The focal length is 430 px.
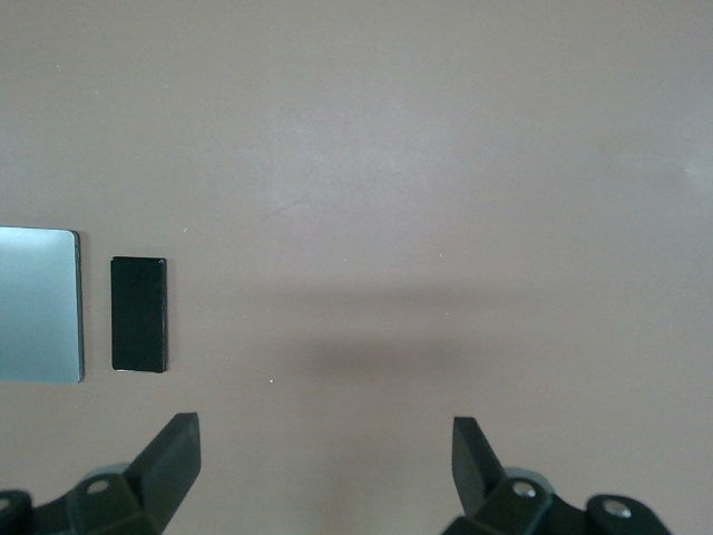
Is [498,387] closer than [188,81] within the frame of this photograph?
No

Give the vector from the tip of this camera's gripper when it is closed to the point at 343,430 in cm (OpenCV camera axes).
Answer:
(-1.1, 16.6, 43.8)

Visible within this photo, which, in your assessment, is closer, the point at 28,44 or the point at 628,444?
the point at 28,44

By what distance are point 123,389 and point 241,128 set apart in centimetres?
39.5

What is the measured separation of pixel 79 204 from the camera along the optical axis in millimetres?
568

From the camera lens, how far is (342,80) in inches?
21.50

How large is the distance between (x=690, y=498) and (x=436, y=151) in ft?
1.979

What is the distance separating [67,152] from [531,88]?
1.994 feet

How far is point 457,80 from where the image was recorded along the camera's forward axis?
54.5cm

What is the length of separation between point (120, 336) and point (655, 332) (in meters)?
0.726

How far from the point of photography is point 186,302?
22.97 inches

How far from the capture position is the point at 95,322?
1.929 ft

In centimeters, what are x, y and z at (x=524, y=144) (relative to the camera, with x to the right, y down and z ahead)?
(21.3, -16.1, 55.4)

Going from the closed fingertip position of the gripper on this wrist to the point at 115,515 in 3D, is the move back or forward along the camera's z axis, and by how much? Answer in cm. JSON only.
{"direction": "back", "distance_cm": 6.7}

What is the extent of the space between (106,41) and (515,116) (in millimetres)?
530

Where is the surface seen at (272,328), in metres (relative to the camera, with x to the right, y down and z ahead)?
(-0.118, 0.080, 0.586)

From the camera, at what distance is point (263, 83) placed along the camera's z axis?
0.547m

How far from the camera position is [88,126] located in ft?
1.824

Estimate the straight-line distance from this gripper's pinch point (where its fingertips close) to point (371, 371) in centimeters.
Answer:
43.6

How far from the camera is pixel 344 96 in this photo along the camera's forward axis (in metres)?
0.549

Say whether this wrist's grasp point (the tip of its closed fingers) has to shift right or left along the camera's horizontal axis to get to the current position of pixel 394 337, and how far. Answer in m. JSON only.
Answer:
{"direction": "right", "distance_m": 0.059}

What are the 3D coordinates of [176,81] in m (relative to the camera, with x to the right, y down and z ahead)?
(-0.234, -0.240, 0.548)

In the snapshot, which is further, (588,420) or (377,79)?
(588,420)

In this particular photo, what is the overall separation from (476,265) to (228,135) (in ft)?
1.200

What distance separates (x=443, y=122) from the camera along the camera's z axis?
0.551 meters
